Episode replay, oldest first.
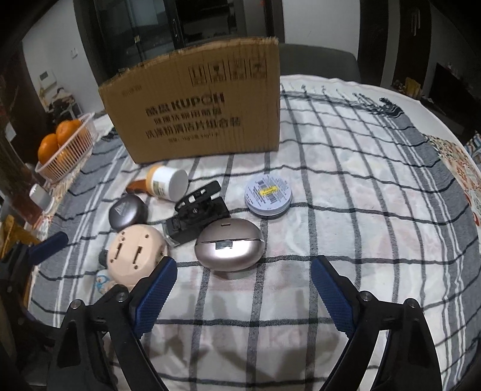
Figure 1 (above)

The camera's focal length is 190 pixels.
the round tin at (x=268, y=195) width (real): 4.9 cm
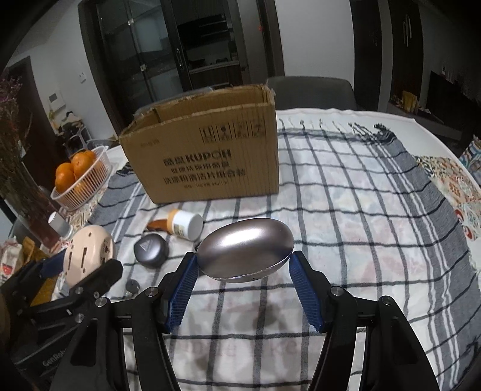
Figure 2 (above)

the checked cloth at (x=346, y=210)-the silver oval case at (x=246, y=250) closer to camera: The silver oval case
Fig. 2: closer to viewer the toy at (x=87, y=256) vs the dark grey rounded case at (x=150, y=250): The toy
